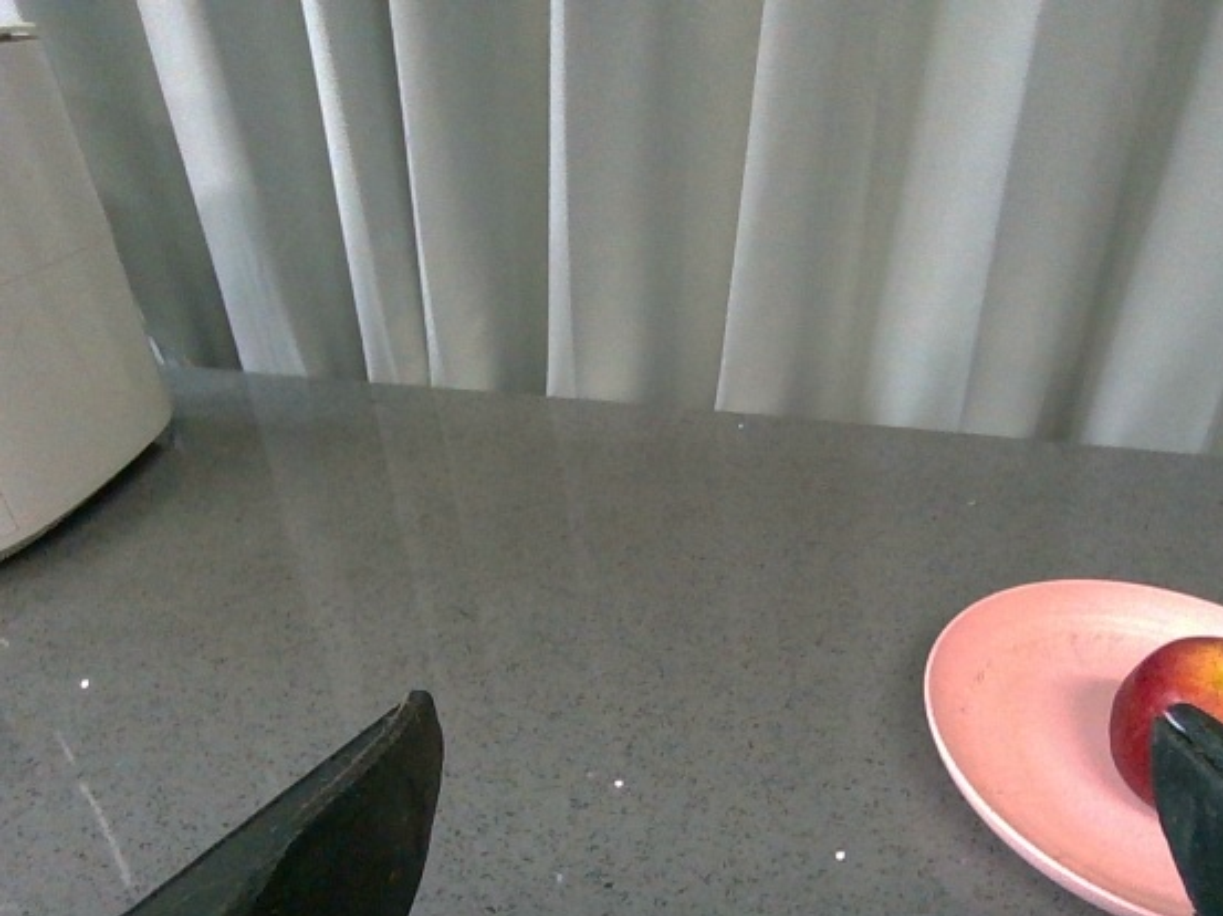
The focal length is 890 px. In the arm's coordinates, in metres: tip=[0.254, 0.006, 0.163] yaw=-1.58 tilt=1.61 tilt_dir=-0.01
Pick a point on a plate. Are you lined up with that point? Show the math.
Plate: at (1029, 717)
Spot straight below the gripper: below the picture
Gap right in the picture ≈ 0.161 m
Gap up in the picture ≈ 0.270 m
Picture right, in the arm's axes = (cos(yaw), sin(yaw)) = (cos(-1.58), sin(-1.58)) = (-0.009, -1.000)
Picture up, in the arm's axes = (-sin(yaw), cos(yaw)) = (1.000, -0.009)
Move = gap right × picture right + gap up × picture up = 0.161 × (-0.009, -1.000) + 0.270 × (1.000, -0.009) = (0.269, -0.163) m
New position = tip + move = (0.254, 0.006) + (0.269, -0.163) = (0.523, -0.157) m
Distance to move = √(0.269² + (-0.163)²) = 0.315 m
Lined up (within 0.02 m)? 0.315 ≥ 0.02, so no
